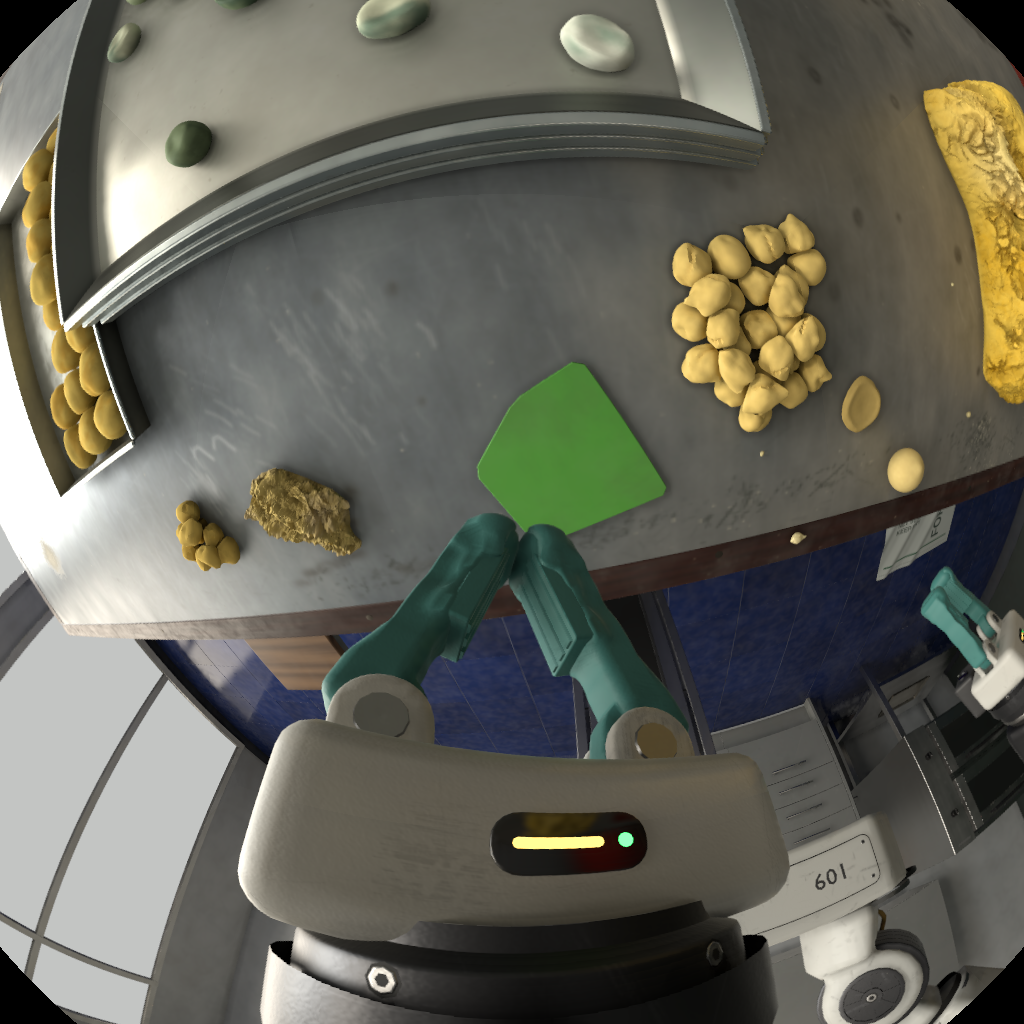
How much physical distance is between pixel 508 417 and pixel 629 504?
11.7 cm

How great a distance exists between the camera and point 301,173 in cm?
14.4

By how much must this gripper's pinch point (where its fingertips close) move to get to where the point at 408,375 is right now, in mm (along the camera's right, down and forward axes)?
(-74, -108, 148)

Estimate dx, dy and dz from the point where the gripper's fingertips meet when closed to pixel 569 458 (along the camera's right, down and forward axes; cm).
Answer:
(4.2, -5.0, 17.2)

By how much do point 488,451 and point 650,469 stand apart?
123mm

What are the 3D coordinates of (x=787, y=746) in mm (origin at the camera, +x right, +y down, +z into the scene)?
(1466, 1248, 1549)

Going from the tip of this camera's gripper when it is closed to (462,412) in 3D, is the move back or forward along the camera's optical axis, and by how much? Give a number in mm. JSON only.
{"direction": "forward", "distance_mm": 161}

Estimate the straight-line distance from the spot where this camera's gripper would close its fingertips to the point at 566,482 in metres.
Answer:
0.189

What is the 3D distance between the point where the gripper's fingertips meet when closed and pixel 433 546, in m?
0.231

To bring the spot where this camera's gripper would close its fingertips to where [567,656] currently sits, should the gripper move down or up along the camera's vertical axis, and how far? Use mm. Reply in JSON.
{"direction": "down", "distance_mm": 23}

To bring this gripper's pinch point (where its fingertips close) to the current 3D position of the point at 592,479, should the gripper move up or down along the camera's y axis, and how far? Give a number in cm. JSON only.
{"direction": "up", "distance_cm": 3.5}

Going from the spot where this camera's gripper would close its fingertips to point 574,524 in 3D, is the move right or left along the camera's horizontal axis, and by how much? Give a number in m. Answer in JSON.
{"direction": "right", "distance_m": 0.050}

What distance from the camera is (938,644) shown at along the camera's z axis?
158.6 cm

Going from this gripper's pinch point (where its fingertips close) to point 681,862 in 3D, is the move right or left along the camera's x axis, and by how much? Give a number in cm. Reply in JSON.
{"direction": "right", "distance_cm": 2.0}

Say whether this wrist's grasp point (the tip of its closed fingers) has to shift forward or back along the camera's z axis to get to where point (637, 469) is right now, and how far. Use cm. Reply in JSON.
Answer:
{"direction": "forward", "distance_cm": 17.3}

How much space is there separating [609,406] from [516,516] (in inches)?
4.42

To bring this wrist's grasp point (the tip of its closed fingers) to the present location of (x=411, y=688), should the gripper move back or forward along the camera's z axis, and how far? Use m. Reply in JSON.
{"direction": "back", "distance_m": 0.059}

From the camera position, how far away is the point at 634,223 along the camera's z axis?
8.28 inches

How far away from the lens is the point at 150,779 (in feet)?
4.442

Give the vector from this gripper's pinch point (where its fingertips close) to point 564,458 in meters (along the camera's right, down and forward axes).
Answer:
(0.038, -0.050, 0.172)
